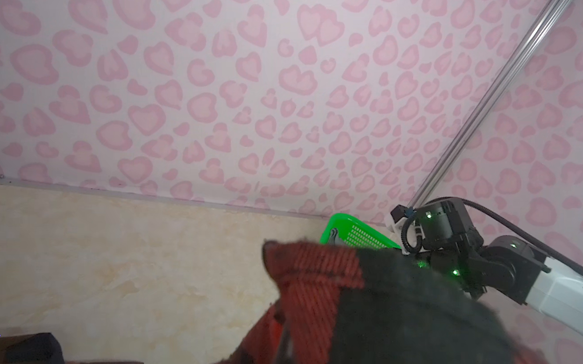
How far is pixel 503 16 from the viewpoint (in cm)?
73.5

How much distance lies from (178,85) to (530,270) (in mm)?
681

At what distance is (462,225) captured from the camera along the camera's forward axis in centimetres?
44.3

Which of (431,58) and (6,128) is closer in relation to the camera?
(6,128)

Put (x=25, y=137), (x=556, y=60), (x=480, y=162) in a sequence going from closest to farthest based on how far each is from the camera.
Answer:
(x=25, y=137), (x=556, y=60), (x=480, y=162)

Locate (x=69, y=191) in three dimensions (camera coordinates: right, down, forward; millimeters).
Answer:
(-480, 16, 682)

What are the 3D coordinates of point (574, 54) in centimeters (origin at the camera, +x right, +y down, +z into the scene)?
(73.7, -31.0, 70.6)

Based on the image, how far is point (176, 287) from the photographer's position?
2.034 feet

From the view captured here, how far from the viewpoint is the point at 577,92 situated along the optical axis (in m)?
0.70

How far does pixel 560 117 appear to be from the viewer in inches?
28.65

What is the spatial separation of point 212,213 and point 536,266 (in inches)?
26.39

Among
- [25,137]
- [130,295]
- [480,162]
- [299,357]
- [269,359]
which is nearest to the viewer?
[299,357]

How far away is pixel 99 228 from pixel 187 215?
7.08 inches

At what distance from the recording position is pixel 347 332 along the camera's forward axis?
0.07 m

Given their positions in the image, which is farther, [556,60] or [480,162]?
[480,162]

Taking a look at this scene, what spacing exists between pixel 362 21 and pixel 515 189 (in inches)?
24.28

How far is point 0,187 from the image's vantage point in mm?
628

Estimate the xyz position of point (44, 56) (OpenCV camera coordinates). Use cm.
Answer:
(-45.1, -21.7, 55.2)

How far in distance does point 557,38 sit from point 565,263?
2.250 feet

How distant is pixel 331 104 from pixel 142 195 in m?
0.52

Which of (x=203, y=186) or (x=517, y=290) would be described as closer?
(x=517, y=290)

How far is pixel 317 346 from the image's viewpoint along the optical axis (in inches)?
2.62

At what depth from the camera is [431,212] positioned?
46.9 cm
